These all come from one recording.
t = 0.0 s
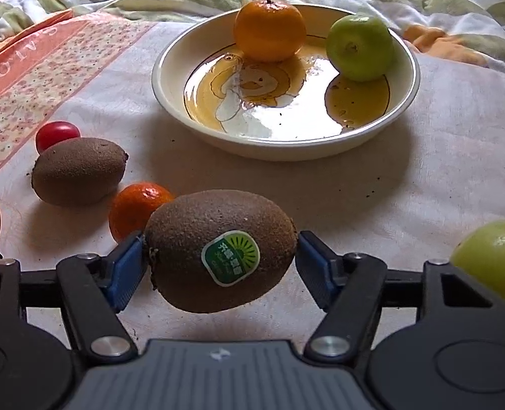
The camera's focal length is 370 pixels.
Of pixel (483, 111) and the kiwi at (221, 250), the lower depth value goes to the kiwi at (221, 250).
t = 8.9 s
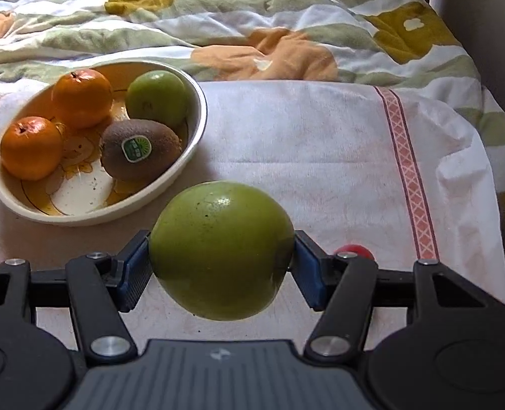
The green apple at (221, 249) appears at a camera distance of 11 cm.
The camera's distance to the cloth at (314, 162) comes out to 30 cm.
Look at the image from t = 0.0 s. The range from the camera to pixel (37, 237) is 22 cm.
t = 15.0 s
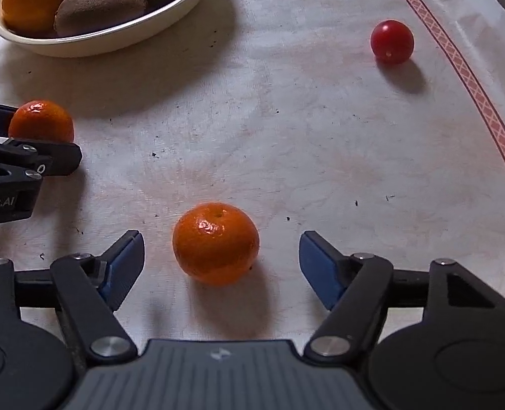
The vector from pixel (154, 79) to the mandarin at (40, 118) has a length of 8 cm.
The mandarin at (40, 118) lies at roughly 17 cm from the camera.
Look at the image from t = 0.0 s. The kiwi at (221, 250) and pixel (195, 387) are 7 cm apart.
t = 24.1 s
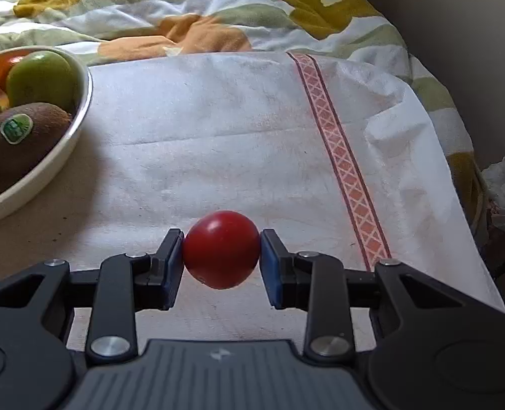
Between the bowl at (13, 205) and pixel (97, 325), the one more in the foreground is pixel (97, 325).
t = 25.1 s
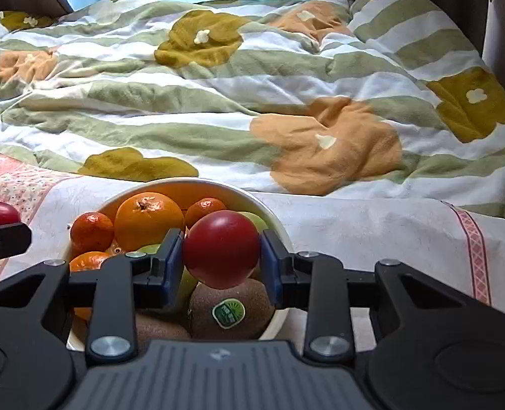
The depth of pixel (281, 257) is 11 cm.
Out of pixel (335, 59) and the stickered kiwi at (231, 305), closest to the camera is the stickered kiwi at (231, 305).
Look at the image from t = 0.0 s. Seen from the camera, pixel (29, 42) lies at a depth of 39 cm.
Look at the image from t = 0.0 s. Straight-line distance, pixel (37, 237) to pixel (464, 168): 29 cm.
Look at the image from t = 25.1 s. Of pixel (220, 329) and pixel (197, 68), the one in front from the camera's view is pixel (220, 329).
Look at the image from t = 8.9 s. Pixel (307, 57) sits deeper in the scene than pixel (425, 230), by 40 cm.
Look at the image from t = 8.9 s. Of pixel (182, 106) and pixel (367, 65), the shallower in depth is pixel (182, 106).
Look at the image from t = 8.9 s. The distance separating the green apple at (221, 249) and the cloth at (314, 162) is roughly 20 cm.
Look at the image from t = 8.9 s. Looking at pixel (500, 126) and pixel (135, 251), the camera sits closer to pixel (135, 251).
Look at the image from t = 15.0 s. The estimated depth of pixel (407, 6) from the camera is 27 cm.
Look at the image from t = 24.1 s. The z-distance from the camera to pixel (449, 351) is 6 cm.
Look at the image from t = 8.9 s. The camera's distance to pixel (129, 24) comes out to 79 cm.
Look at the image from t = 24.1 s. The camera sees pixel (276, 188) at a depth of 23 cm.
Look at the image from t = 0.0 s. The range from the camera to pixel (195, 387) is 5 cm.
